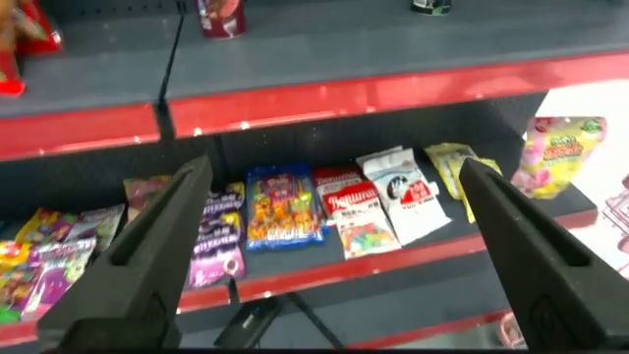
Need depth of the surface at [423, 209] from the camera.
714 mm
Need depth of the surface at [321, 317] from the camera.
962 mm
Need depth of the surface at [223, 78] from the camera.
372 mm
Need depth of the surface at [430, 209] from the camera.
717 mm
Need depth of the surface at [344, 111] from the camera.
379 mm
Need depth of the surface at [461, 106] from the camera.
827 mm
